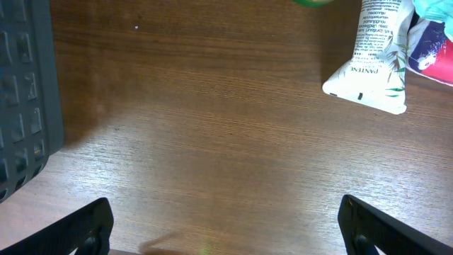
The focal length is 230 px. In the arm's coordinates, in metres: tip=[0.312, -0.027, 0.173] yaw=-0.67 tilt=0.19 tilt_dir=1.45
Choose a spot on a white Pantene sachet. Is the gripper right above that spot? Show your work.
White Pantene sachet: pixel (367, 81)
Where the gripper would land: (242, 111)
Error right in the image ≈ 0.112 m
Error up in the image ≈ 0.042 m
Image right, in the arm's axes = (cos(yaw), sin(yaw)) = (cos(-0.67), sin(-0.67)) = (0.784, -0.621)
Image up, in the arm's axes = (-sin(yaw), cos(yaw)) = (0.621, 0.784)
Move = error right · image right + error up · image up = 0.112 · (0.784, -0.621) + 0.042 · (0.621, 0.784) = (0.114, -0.037) m
Goal = tip + move = (0.312, -0.027) + (0.114, -0.037) = (0.426, -0.064) m
Distance to move = √(0.114² + (-0.037)²) = 0.120 m
Lined up (within 0.02 m)? 0.120 ≥ 0.02, so no
